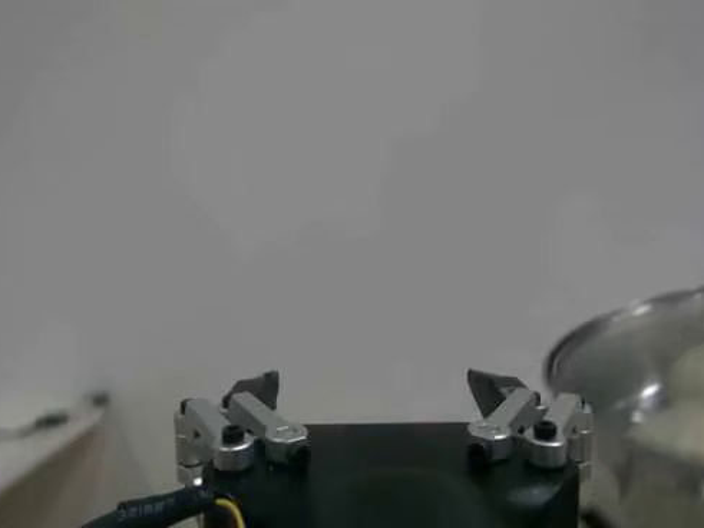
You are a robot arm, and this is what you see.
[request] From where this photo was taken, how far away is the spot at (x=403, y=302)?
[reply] Close to 23.2 in.
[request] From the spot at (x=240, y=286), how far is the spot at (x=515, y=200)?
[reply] roughly 14.1 in
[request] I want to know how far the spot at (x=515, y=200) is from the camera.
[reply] Its depth is about 22.7 in.
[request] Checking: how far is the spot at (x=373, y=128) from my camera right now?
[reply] I'd estimate 22.7 in.
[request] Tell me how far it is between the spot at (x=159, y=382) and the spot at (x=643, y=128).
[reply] Close to 26.7 in.
